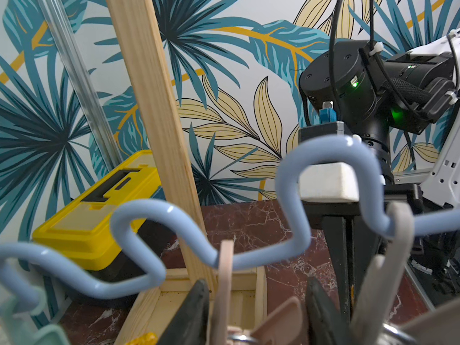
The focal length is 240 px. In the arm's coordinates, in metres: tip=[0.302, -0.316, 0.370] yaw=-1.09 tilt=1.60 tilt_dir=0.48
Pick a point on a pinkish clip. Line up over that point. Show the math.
Pinkish clip: pixel (277, 322)
Spot straight below the gripper: (255, 286)
Error right in the picture ≈ 0.008 m
Error up in the picture ≈ -0.012 m
Picture right, in the arm's axes = (cos(yaw), sin(yaw)) = (cos(-1.09), sin(-1.09)) = (0.462, -0.887)
Picture up, in the arm's axes = (-sin(yaw), cos(yaw)) = (0.887, 0.462)
Move = error right · picture right + error up · picture up = 0.008 · (0.462, -0.887) + (-0.012) · (0.887, 0.462) = (-0.007, -0.013) m
New position = tip + move = (0.302, -0.316) + (-0.007, -0.013) = (0.295, -0.329) m
Length of the move = √((-0.007)² + (-0.013)²) = 0.015 m
Already lined up (within 0.02 m)? 0.015 < 0.02, so yes
